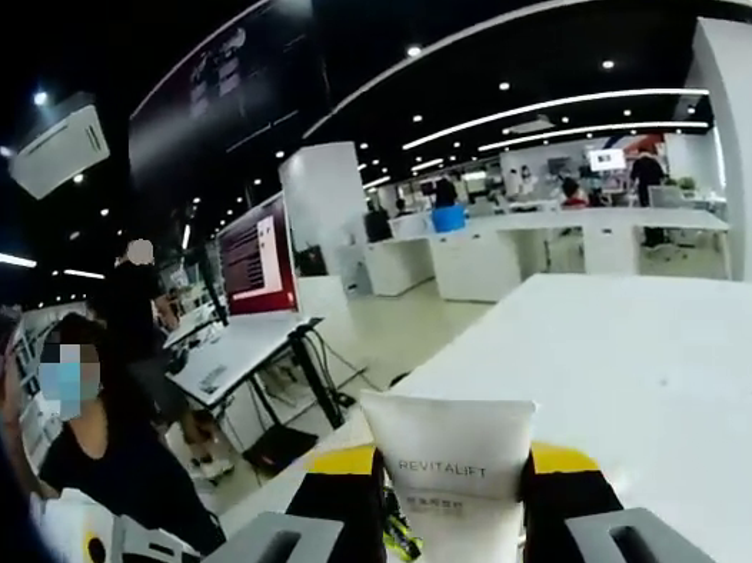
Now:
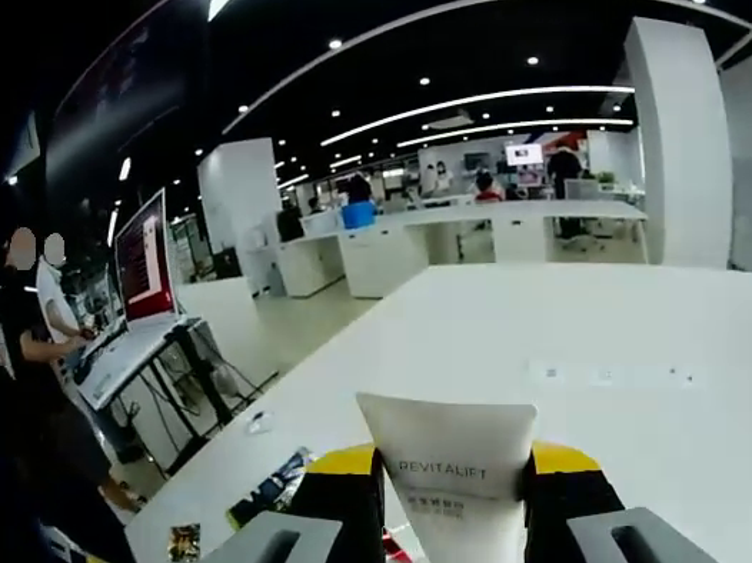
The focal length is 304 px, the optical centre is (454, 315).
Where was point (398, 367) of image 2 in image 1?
[524, 372]
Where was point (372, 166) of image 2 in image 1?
[455, 169]
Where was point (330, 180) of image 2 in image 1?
[413, 183]
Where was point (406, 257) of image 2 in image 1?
[497, 262]
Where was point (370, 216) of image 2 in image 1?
[461, 220]
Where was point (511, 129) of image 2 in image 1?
[590, 133]
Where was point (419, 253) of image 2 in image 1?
[510, 258]
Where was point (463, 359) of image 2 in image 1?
[585, 366]
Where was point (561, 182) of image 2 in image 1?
[644, 188]
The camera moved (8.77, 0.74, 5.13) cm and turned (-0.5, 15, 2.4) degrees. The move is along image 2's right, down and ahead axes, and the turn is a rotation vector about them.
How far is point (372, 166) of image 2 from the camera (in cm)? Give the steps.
Same point in image 1: (455, 169)
Lens distortion: too large to triangulate
Depth ≈ 526.5 cm
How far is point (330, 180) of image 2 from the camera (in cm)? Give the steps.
Same point in image 1: (413, 183)
Lens distortion: too large to triangulate
Depth ≈ 494.8 cm
